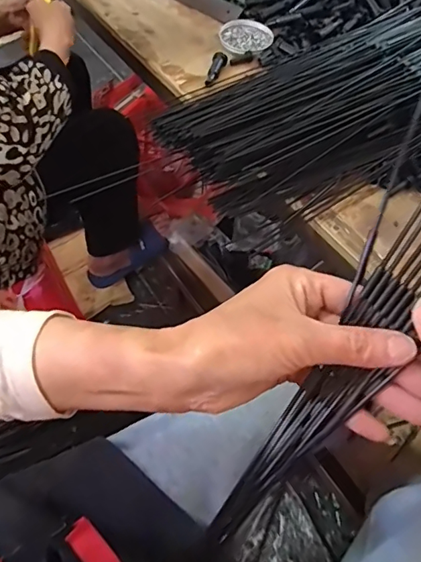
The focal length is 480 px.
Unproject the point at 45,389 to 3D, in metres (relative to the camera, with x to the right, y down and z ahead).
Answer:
(-0.103, 0.065, 0.316)

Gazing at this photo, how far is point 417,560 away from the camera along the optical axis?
1.561 ft

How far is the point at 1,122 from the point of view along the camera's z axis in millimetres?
531

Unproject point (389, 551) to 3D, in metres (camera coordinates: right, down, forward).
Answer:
(0.166, 0.244, 0.498)

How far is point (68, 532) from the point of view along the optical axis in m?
0.456

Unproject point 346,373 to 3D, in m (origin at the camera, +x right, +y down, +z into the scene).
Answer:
(0.077, 0.050, 0.287)

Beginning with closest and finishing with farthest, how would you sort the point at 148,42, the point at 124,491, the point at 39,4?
the point at 124,491 → the point at 39,4 → the point at 148,42

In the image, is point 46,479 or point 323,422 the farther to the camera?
point 46,479

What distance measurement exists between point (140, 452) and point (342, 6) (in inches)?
29.10

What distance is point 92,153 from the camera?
83.7 cm

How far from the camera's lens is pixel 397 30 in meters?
0.667

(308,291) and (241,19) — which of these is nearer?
(308,291)

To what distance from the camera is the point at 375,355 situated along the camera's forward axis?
0.262m

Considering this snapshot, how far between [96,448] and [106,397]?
28.2cm

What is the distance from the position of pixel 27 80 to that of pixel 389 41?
1.641ft

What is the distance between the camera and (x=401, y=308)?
27.2cm

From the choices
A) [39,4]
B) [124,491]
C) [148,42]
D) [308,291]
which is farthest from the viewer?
[148,42]

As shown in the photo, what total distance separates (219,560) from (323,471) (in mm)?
637

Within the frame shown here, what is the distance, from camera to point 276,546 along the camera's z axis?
1.061 metres

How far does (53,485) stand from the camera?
0.523 meters

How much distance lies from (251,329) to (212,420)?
0.290 metres

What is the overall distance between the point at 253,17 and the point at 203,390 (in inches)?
28.65
